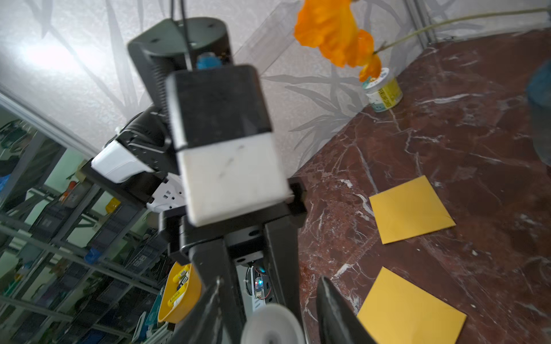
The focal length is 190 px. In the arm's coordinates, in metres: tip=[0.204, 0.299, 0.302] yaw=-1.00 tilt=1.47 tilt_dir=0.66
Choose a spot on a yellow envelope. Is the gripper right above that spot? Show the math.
Yellow envelope: at (410, 211)
Going straight down, the gripper lands at: (301, 303)
Gap right in the picture ≈ 0.084 m
Gap up in the picture ≈ 0.212 m
Picture right, in the arm's axes = (cos(yaw), sin(yaw)) = (cos(-1.00), sin(-1.00)) = (0.540, -0.841)
Picture up, in the arm's axes = (-sin(yaw), cos(yaw)) = (0.841, 0.540)
Move = gap right · picture right + gap up · picture up = 0.084 · (0.540, -0.841) + 0.212 · (0.841, 0.540) = (0.224, 0.044) m
New position = tip + move = (0.204, 0.299) + (0.224, 0.044) = (0.428, 0.343) m
Length of the move = √(0.224² + 0.044²) = 0.228 m
Lined up (within 0.02 m)? 0.228 ≥ 0.02, so no
